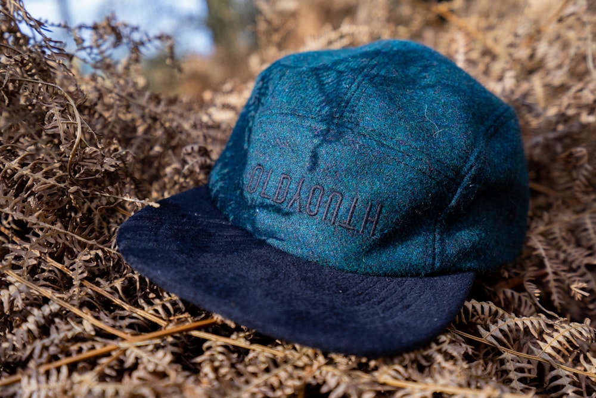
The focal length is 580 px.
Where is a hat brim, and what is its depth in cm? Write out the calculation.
Location: (283, 284)
Edge pixels: (117, 236), (441, 329)
Size in the image = sqrt((441 - 117)^2 + (329 - 236)^2) = 337 px
Real size ≈ 17.1 cm
Distance from the camera = focal length * real size / size in the image = 580 * 17.1 / 337 = 29.4 cm
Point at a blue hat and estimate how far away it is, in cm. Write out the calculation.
Location: (347, 204)
Edge pixels: (150, 278), (520, 135)
Size in the image = sqrt((520 - 150)^2 + (278 - 135)^2) = 397 px
Real size ≈ 22.0 cm
Distance from the camera = focal length * real size / size in the image = 580 * 22.0 / 397 = 32.1 cm
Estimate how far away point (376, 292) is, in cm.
30.8
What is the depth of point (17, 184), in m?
0.323
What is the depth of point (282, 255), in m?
0.321
